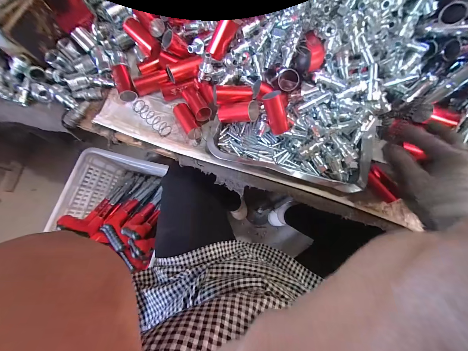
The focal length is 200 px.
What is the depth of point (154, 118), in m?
0.346
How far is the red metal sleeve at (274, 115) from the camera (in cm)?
31.5
